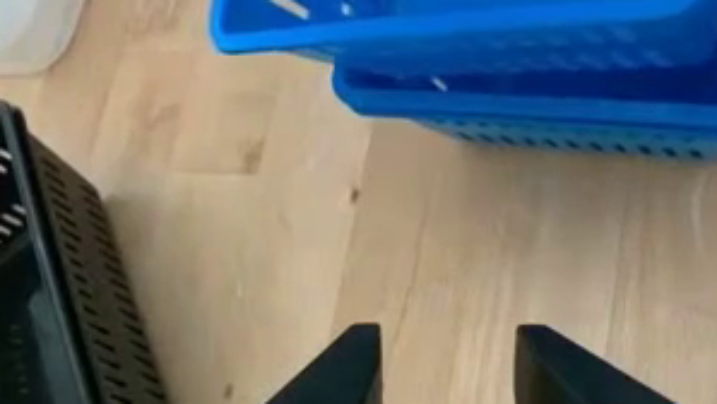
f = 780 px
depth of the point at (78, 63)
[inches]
14.9
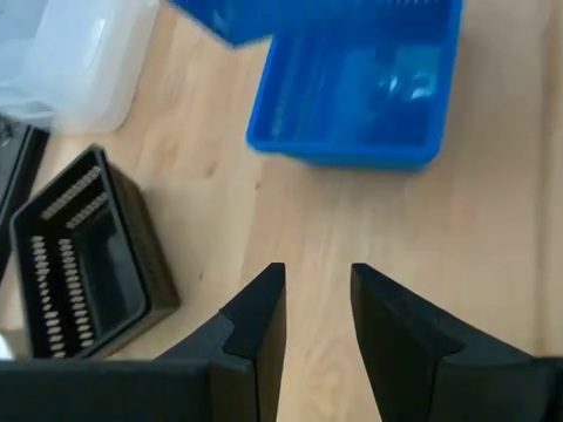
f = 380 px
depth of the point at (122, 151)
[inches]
15.2
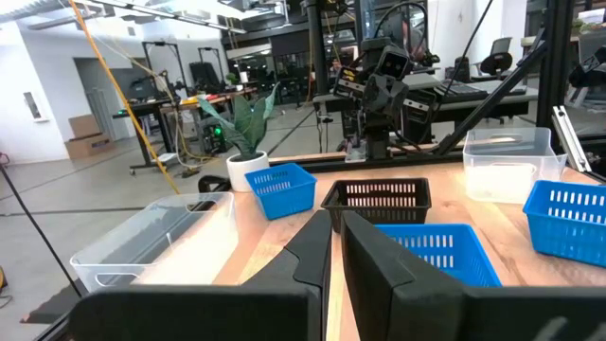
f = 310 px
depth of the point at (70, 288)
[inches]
74.3
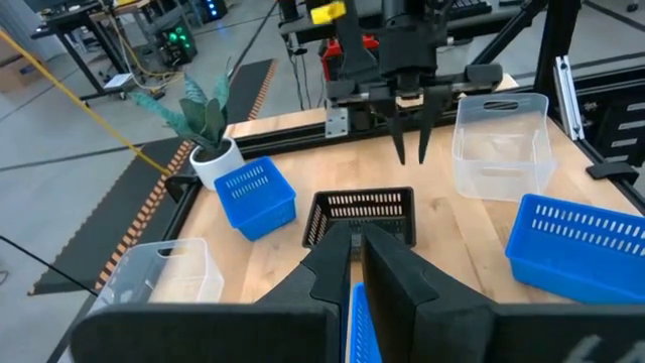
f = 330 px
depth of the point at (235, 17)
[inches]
221.4
